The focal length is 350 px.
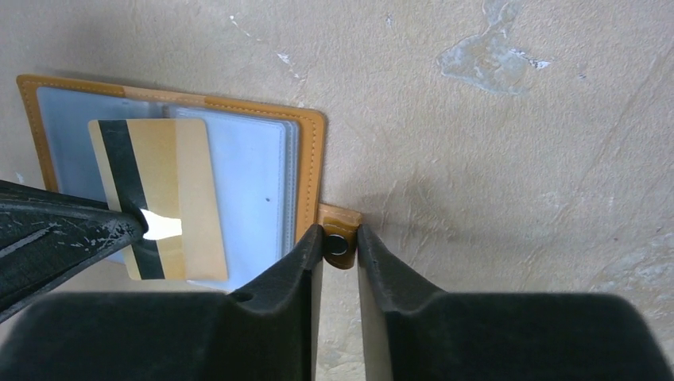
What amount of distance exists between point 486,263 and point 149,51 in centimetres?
18.2

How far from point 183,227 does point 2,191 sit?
0.071 m

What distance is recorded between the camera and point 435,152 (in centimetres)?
14.2

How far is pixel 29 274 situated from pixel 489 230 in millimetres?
198

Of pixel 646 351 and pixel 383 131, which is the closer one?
pixel 646 351

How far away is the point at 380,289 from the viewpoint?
0.079 m

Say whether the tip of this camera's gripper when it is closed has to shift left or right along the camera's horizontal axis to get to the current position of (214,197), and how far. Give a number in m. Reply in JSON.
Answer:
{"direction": "left", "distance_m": 0.060}

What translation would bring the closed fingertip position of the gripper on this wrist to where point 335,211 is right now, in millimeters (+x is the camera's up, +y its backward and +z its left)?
(8, -12, 2)

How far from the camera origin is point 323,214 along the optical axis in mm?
162

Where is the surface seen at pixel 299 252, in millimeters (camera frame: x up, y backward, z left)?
(-18, -107, 14)

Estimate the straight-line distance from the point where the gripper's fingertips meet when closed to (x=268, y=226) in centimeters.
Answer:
3.8

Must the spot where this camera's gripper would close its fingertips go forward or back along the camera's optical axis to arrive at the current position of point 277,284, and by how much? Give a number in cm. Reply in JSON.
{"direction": "back", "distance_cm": 6.7}

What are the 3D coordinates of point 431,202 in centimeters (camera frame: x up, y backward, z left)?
(-0.2, -14.9, -3.8)

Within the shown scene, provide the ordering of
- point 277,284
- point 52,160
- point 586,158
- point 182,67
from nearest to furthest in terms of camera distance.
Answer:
point 277,284 → point 586,158 → point 182,67 → point 52,160

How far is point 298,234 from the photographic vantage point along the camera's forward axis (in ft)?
0.543

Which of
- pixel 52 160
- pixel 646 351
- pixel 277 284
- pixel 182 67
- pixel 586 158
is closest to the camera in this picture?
pixel 646 351

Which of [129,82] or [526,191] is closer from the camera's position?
[526,191]

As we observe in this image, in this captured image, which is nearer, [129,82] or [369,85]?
[369,85]

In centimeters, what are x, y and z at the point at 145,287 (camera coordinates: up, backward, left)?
(-5.7, -21.2, 12.2)

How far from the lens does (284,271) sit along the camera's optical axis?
9.2 cm

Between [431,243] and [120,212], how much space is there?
151mm

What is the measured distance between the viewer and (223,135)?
155 mm

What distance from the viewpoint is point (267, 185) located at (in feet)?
0.521

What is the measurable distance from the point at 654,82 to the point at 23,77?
0.285m

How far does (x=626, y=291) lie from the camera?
0.140m

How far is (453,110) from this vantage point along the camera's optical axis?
5.32 inches

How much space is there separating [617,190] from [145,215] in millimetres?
206
